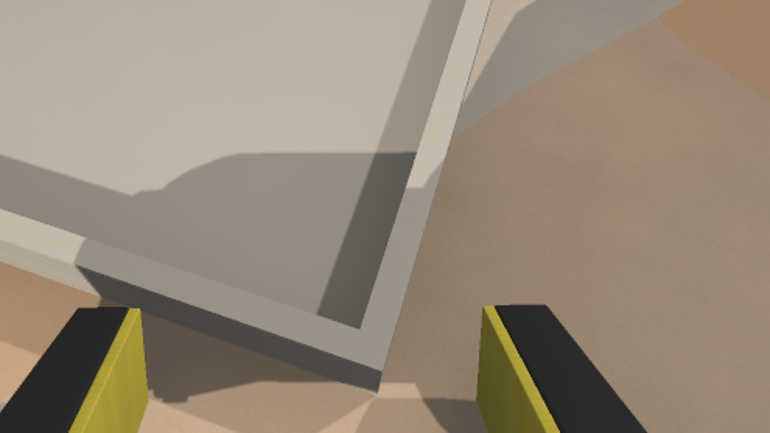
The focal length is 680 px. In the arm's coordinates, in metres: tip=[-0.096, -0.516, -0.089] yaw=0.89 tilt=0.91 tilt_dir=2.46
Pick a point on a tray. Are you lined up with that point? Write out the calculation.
Tray: pixel (192, 52)
Going straight down, the gripper lands at: (311, 370)
Error right in the image: about -0.030 m
Error up in the image: about 0.083 m
Image right, in the arm's axes = (cos(yaw), sin(yaw)) = (cos(0.89), sin(0.89)) = (0.629, 0.777)
Image up, in the arm's axes = (-sin(yaw), cos(yaw)) = (-0.777, 0.629)
Move = error right * image right + error up * image up = -0.030 * (0.629, 0.777) + 0.083 * (-0.777, 0.629) = (-0.083, 0.029) m
Goal = tip + move = (-0.096, -0.516) + (-0.083, 0.029) = (-0.179, -0.487) m
Distance to move = sqrt((-0.083)^2 + 0.029^2) = 0.088 m
Lined up (within 0.02 m)? 0.088 >= 0.02, so no
